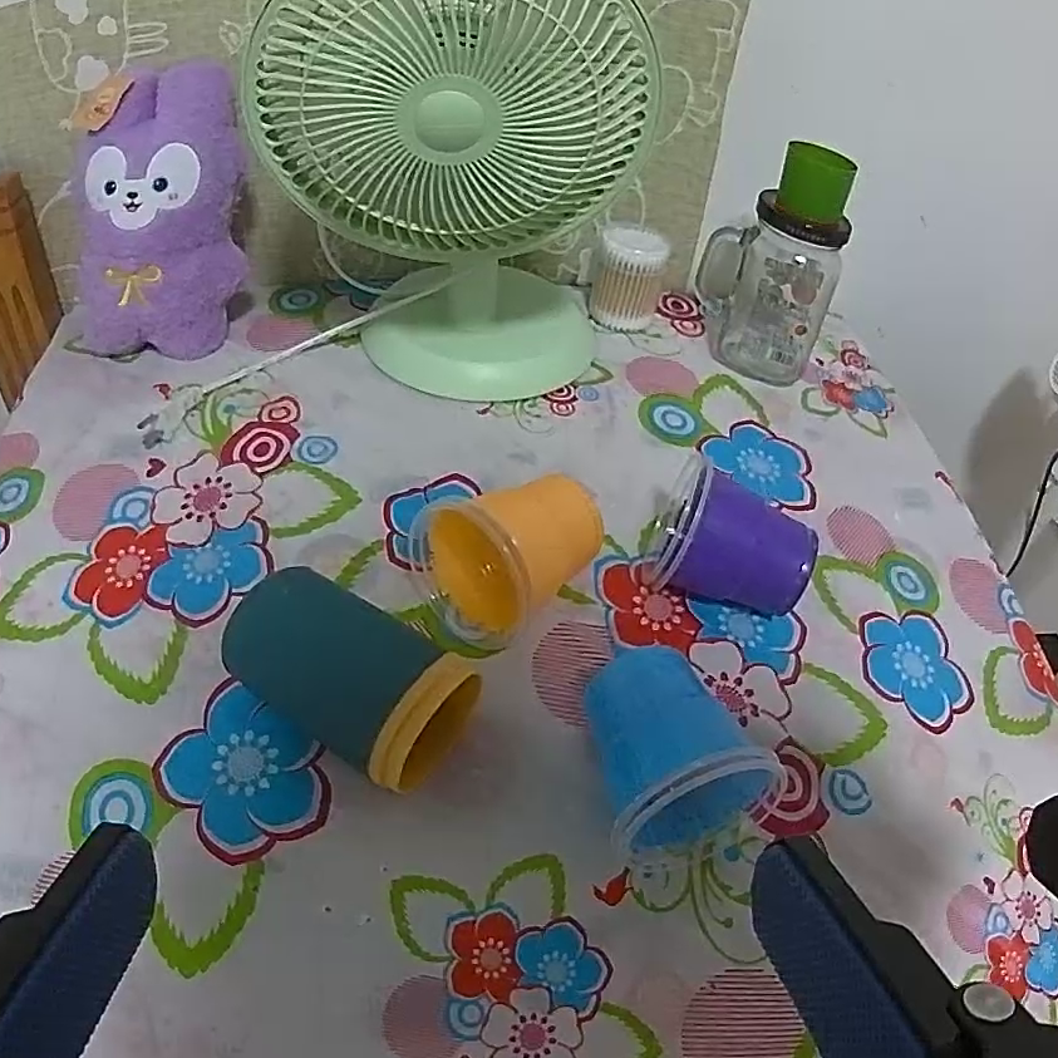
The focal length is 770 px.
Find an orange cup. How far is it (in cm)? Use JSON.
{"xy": [516, 569], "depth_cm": 34.7}
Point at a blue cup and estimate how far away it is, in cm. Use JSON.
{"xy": [677, 761], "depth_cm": 28.7}
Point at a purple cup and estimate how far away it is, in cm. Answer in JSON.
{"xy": [732, 546], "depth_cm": 37.5}
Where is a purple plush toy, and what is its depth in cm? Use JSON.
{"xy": [161, 172], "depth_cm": 45.2}
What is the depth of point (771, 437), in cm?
51.4
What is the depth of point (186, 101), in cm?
44.1
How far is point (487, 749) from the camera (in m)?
0.362
